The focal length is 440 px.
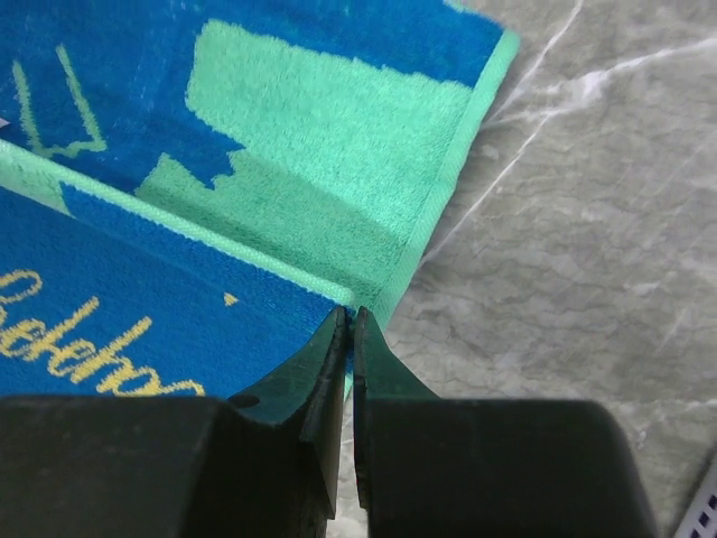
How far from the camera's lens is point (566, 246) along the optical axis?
0.719 feet

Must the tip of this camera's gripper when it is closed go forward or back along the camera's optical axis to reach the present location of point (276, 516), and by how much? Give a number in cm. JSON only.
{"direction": "back", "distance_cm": 9.5}

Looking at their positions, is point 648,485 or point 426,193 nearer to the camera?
point 426,193

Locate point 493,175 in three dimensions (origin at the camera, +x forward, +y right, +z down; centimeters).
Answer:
(21.3, 6.1, -4.4)

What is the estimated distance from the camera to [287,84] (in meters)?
0.198

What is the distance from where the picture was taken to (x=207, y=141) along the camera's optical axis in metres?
0.202

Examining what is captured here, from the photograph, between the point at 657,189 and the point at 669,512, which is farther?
the point at 669,512

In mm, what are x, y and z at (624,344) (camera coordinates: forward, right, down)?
(228, 134, 41)

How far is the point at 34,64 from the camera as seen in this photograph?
198 millimetres

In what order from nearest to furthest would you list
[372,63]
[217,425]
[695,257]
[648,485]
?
[217,425] → [372,63] → [695,257] → [648,485]

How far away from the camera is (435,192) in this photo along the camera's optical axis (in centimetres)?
20.3

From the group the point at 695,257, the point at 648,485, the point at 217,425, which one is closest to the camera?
the point at 217,425

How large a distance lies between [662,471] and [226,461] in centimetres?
28.6

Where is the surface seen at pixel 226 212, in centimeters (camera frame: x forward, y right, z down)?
(20.6, -6.5, -2.5)

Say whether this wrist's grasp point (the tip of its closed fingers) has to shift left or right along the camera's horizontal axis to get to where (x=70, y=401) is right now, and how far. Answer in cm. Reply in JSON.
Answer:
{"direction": "left", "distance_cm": 1.8}

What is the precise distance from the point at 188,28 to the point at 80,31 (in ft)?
0.162

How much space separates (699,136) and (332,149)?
0.177m

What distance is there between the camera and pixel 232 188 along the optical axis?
205mm

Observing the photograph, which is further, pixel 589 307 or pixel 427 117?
pixel 589 307

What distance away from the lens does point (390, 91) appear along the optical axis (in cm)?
19.9

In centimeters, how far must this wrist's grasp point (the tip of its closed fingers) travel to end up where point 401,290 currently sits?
6.5

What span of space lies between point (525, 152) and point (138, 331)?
21.1 cm

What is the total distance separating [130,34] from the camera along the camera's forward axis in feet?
0.641

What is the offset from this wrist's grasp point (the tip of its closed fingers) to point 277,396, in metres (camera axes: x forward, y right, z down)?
(-0.071, -0.011, 0.004)

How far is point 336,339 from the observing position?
0.115 meters

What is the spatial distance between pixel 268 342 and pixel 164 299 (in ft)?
0.184

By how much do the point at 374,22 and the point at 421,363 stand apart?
0.164 meters
